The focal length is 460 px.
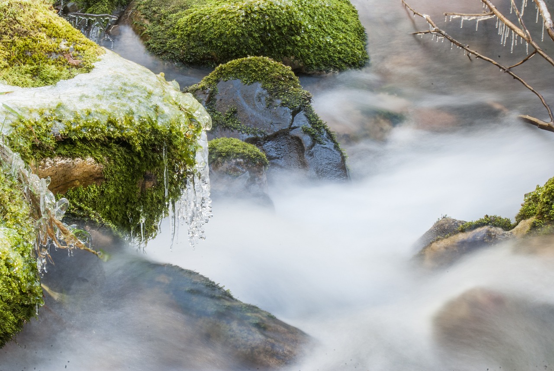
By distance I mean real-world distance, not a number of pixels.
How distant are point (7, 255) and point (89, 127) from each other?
1.13m

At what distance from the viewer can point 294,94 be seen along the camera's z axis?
21.4 feet

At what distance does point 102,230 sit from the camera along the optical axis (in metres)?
3.73

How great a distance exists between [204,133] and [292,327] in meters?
1.74

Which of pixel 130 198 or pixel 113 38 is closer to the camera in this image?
pixel 130 198

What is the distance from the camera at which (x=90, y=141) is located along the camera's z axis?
11.2 feet

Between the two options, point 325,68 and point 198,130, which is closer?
point 198,130

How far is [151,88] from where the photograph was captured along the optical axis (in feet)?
12.3

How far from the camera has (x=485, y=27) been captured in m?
9.31

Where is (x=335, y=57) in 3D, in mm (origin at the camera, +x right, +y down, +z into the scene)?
(1095, -2391, 8570)

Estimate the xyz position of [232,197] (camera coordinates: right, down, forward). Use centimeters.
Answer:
(-52, 13, 529)

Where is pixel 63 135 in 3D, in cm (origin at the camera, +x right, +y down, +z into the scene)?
(-152, -35, 327)

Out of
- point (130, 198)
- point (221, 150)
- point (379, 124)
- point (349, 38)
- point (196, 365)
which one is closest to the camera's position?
point (196, 365)

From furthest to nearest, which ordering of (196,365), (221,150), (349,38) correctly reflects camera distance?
(349,38) → (221,150) → (196,365)

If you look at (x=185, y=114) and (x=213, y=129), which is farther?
(x=213, y=129)

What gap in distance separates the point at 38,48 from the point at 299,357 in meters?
3.22

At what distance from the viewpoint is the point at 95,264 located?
3578 mm

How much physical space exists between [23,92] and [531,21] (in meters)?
9.61

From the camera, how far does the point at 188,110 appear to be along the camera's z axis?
375 cm

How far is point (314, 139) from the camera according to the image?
633 cm

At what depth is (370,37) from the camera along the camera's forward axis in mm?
9531

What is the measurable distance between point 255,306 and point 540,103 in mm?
6417

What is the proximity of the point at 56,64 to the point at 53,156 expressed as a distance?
3.09ft
